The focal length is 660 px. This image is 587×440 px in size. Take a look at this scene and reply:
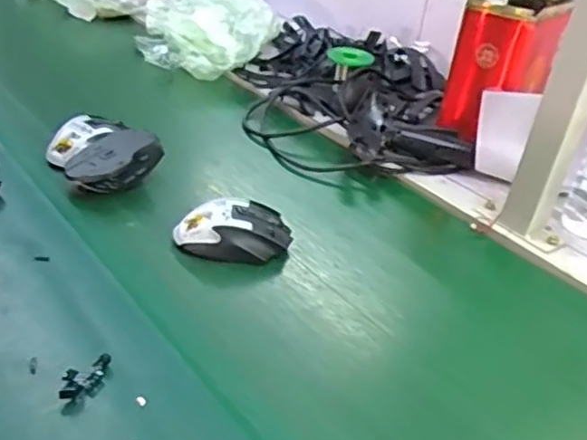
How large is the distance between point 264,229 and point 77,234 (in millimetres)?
191

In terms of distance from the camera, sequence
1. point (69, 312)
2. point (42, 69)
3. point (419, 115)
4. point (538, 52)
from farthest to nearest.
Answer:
point (42, 69) → point (419, 115) → point (538, 52) → point (69, 312)

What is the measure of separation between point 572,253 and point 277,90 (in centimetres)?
46.6

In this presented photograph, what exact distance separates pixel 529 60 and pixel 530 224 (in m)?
0.21

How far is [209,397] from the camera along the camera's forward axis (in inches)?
19.71

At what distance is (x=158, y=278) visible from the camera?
614 mm

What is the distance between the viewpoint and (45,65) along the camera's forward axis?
49.60 inches

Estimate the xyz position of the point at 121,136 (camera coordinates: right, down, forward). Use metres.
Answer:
(-0.200, -0.097, 0.760)

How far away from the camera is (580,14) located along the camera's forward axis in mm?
639

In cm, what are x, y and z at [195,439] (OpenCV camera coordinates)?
(-7.1, 15.7, 46.9)

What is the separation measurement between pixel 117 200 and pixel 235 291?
0.643 ft

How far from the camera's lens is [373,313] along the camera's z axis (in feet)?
2.09

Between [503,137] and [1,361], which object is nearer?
[1,361]

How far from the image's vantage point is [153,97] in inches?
42.83

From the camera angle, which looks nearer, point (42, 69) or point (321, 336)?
point (321, 336)

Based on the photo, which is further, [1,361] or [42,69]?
[42,69]

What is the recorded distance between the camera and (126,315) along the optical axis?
55.9cm

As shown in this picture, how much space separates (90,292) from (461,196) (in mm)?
473

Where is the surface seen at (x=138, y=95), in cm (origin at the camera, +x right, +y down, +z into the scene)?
(-26.0, -20.8, 109.5)

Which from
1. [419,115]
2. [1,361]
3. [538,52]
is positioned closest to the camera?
[1,361]

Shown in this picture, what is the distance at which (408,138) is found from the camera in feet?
2.79

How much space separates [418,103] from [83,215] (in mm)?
529

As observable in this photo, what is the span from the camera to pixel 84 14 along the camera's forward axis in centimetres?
121.4
